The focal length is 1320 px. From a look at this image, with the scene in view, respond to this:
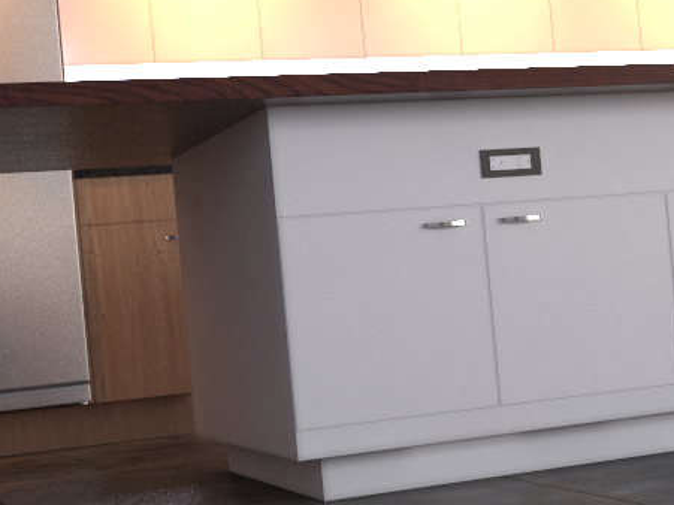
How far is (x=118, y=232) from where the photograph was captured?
4993 mm

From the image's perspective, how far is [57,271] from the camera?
191 inches

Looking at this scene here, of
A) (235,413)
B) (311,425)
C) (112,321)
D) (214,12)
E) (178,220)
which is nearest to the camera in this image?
(311,425)

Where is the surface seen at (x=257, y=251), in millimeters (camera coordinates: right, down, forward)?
(-188, -1, 3137)

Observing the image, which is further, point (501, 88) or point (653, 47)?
point (653, 47)

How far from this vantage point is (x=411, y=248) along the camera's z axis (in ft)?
10.2

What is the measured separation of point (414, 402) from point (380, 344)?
161mm

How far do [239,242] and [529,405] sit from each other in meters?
0.81

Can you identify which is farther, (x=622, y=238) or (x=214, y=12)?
(x=214, y=12)

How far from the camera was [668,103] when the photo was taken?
3.38m

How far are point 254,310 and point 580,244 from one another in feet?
2.67

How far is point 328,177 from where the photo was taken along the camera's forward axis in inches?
120

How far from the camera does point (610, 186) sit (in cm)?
331

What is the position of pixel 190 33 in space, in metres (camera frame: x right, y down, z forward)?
(-0.63, -0.94, 5.71)

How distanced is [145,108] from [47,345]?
2.17 m

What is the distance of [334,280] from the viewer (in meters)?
3.03

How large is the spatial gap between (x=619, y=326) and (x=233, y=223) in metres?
0.99

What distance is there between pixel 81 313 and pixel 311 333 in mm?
2082

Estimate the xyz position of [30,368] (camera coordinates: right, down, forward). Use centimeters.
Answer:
(-112, 42, 478)

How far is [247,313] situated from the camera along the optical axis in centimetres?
325

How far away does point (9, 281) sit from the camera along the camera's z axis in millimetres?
4771

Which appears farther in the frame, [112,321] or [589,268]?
[112,321]

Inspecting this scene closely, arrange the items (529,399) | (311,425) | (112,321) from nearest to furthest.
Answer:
1. (311,425)
2. (529,399)
3. (112,321)
